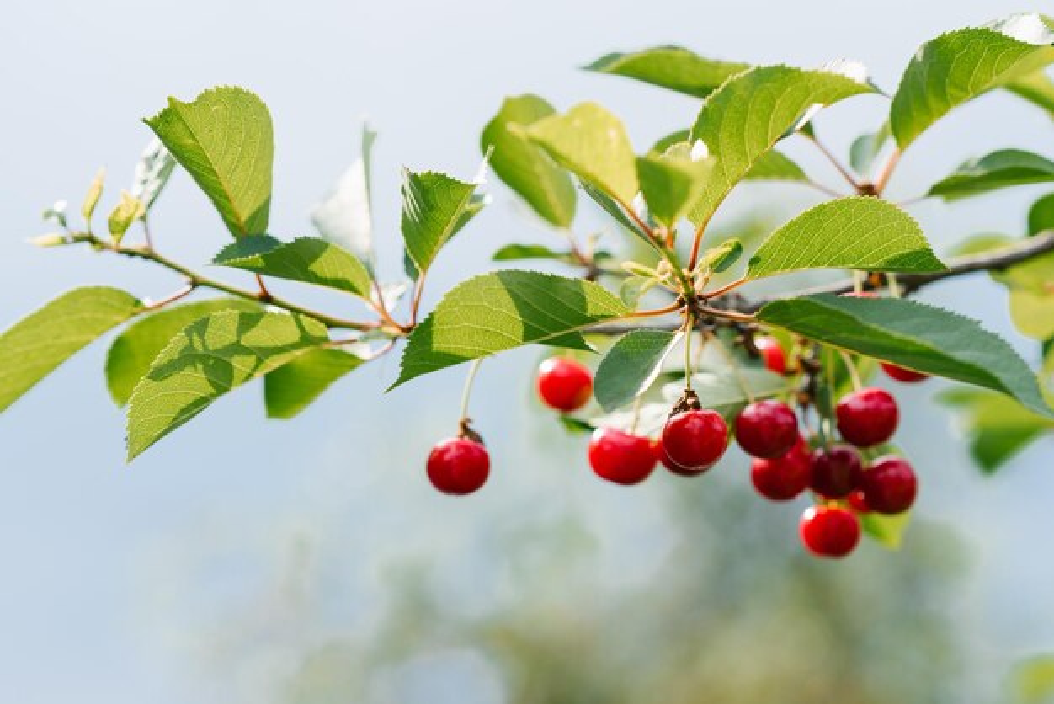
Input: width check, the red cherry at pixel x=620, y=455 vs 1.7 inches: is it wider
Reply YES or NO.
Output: NO
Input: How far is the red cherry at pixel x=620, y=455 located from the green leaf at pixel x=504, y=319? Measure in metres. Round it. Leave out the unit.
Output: 0.11
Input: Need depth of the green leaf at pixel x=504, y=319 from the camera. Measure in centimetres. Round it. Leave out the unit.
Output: 48
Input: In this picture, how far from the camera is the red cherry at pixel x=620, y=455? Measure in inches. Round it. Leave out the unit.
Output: 23
